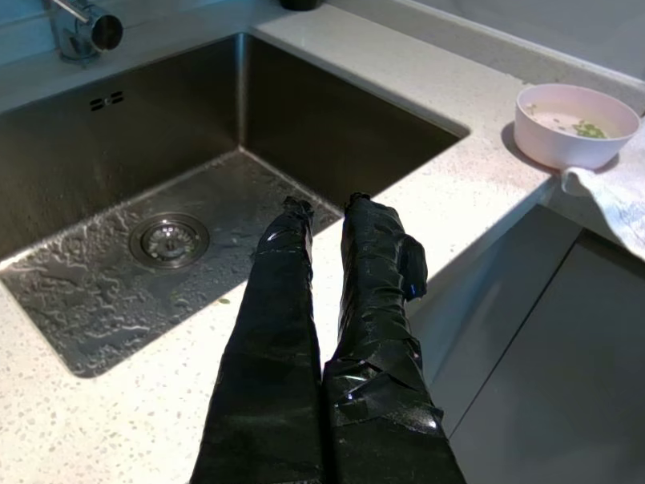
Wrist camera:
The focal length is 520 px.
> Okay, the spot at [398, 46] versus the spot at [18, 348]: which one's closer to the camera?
The spot at [18, 348].
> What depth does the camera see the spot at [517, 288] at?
697mm.
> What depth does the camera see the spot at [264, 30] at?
787mm.
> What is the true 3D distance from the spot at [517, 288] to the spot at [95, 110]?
595mm.
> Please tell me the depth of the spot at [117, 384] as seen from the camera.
327mm.
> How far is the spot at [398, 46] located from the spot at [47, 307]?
604mm.
